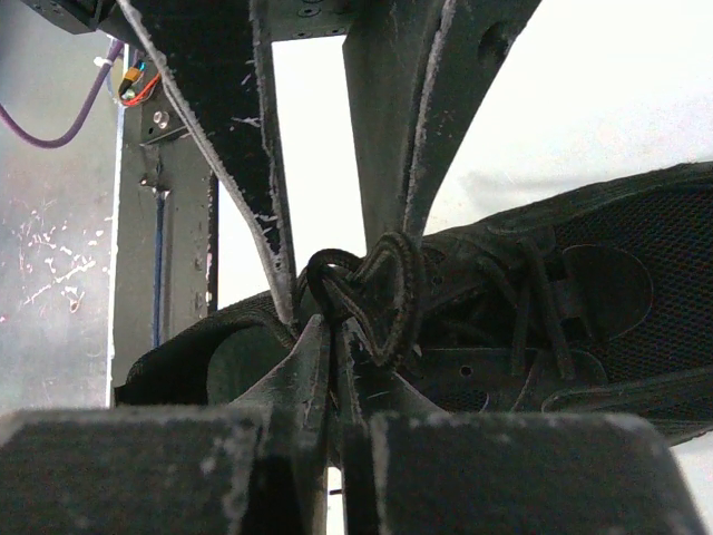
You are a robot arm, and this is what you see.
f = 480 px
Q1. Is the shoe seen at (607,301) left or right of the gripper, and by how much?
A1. right: 8.3 cm

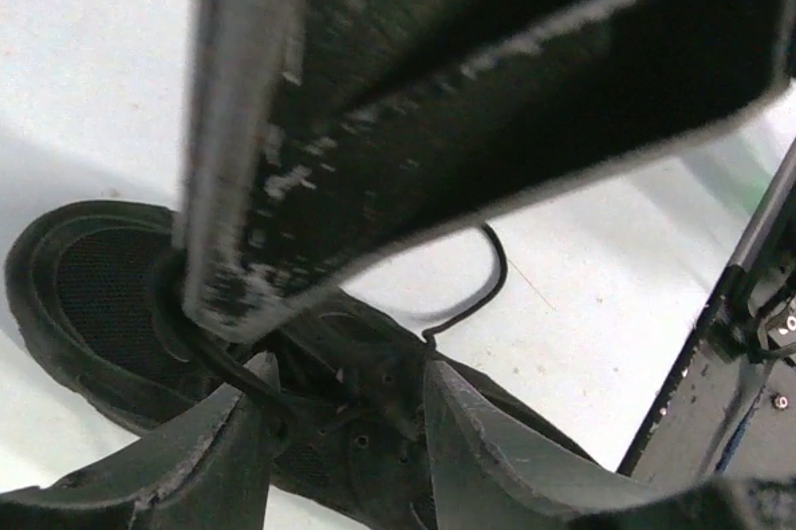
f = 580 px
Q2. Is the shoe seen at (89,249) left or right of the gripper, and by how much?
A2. left: 9.6 cm

